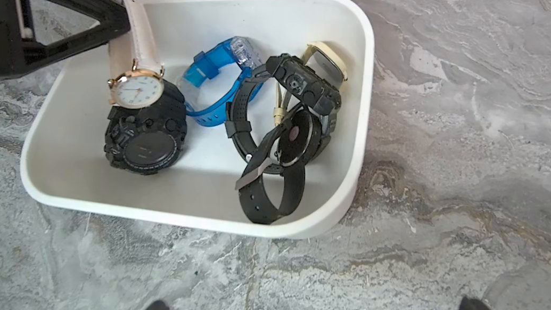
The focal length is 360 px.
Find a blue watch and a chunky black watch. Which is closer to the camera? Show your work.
Blue watch: pixel (234, 51), depth ≈ 29.4 cm
Chunky black watch: pixel (145, 133), depth ≈ 26.4 cm
Compare the depths: 26.4 < 29.4
Closer to the camera: chunky black watch
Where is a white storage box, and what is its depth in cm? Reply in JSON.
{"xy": [188, 196], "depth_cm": 27.8}
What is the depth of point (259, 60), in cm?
29.2
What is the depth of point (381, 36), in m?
0.32
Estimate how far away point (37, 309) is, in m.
0.28
